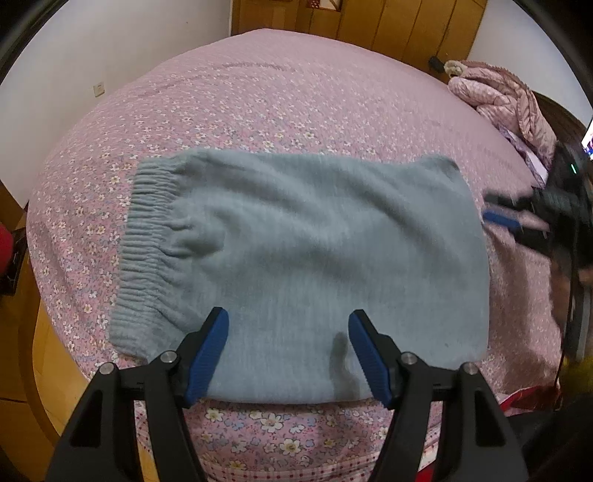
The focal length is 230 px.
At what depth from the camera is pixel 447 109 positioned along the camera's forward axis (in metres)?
0.44

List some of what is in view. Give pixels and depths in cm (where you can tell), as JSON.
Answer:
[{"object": "ribbed waistband", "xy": [145, 241], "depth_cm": 11.7}, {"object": "bed", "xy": [259, 92], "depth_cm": 25.6}, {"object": "pink quilted jacket", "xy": [500, 96]}, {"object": "pants", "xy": [296, 259], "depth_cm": 12.7}]

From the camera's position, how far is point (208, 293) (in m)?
0.12

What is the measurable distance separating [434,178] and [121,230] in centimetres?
28.6

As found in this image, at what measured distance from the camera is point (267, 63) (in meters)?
0.34

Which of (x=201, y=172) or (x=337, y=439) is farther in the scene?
(x=201, y=172)

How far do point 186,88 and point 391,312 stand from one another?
385mm

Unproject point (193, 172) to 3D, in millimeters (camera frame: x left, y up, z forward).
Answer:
(65, 56, 140)

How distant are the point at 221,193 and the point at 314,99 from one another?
8.98 inches

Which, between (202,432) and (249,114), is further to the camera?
(249,114)

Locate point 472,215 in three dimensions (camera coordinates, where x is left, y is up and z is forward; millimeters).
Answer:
(-181, 38, 167)

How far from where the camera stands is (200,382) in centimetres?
7.0

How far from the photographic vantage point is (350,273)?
0.13 m

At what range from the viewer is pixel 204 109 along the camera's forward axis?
0.22m

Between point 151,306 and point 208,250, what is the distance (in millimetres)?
46

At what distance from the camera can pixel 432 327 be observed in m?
0.12

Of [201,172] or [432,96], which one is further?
[432,96]

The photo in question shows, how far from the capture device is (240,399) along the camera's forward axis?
0.10 m
